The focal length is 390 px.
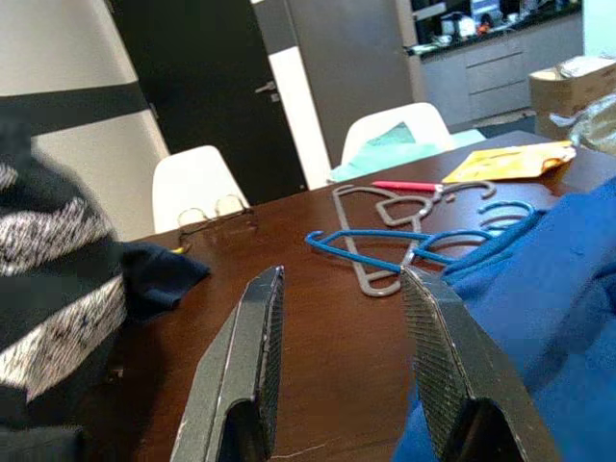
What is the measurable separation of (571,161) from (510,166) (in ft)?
0.213

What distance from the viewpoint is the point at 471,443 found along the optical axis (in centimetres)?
7.3

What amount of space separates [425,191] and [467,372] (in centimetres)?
48.5

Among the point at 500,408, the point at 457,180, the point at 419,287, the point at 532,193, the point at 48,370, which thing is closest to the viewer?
the point at 500,408

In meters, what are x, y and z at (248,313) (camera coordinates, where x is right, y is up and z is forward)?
(-0.013, -0.019, 0.084)

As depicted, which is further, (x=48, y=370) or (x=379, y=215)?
(x=379, y=215)

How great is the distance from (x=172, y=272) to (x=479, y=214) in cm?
34.8

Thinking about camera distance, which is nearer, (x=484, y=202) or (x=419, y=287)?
(x=419, y=287)

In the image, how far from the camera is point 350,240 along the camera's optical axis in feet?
1.467

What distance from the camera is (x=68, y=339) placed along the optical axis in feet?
0.963

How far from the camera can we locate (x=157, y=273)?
441 mm

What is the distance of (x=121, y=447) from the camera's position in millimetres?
266

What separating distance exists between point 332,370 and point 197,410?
0.215m

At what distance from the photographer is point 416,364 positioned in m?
0.096

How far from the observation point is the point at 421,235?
1.306ft

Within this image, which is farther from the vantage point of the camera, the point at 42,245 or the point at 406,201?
the point at 406,201

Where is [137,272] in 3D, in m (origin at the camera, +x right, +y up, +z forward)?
(-0.183, -0.051, 0.421)

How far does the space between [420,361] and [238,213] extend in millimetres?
660

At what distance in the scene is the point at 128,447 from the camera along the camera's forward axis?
26.5 centimetres

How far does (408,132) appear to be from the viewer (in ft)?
3.099

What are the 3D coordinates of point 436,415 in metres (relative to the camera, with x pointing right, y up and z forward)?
(0.026, -0.039, 0.080)

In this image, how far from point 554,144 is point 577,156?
58mm

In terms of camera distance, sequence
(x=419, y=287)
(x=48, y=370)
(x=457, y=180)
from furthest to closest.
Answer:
(x=457, y=180) > (x=48, y=370) > (x=419, y=287)
